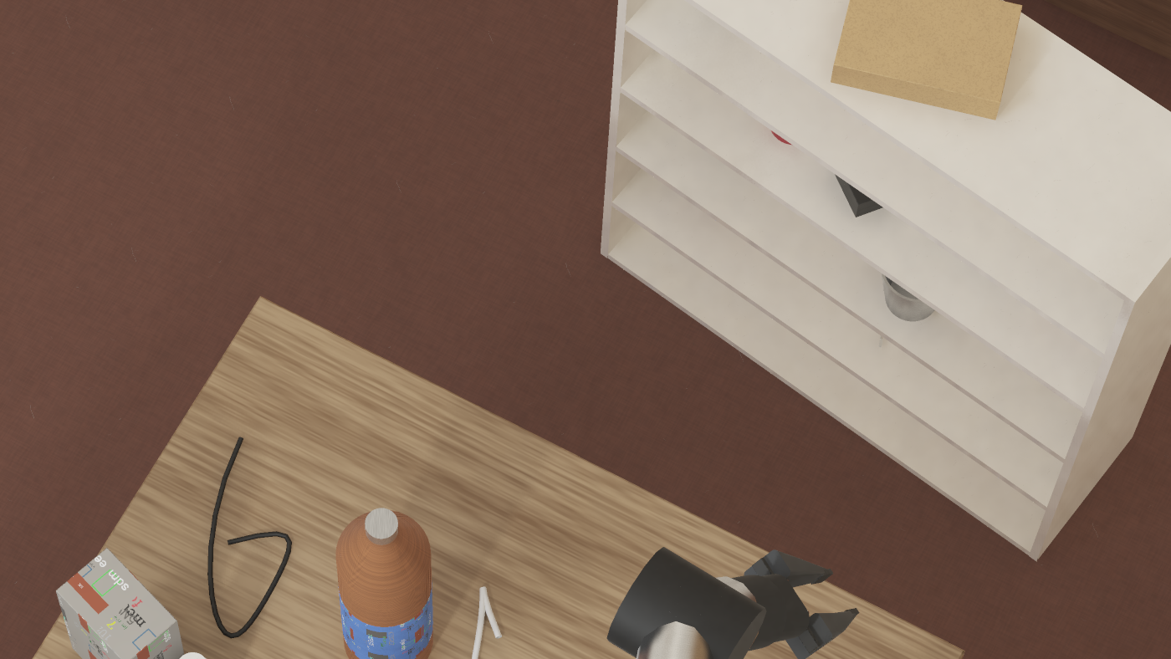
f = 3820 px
Length of the straight line joining the bottle located at column 385, row 587 and the point at column 513, row 278?
a. 67 centimetres b. 118 centimetres
=> b.
Give me the range from the camera to the bottle located at column 385, row 587.
a. 110 centimetres b. 162 centimetres c. 238 centimetres d. 351 centimetres
=> d.
Could you estimate how far the point at column 254, row 650 is from the camera?
a. 581 centimetres b. 373 centimetres
=> b.
Tell me the distance from the camera to the point at column 513, row 278.
a. 289 centimetres b. 464 centimetres
=> b.
Please tell me the depth of the point at column 549, row 188 as seen from the camera.
a. 249 centimetres b. 470 centimetres c. 70 centimetres d. 132 centimetres
=> b.
